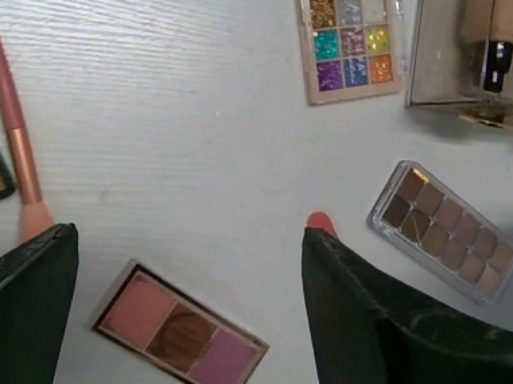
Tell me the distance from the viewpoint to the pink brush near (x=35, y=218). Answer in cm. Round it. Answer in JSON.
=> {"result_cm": 28}
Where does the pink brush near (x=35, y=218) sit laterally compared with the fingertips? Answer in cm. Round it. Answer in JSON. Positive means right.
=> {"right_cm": -9}
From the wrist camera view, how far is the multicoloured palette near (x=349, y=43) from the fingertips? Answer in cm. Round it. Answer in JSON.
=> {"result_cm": 23}
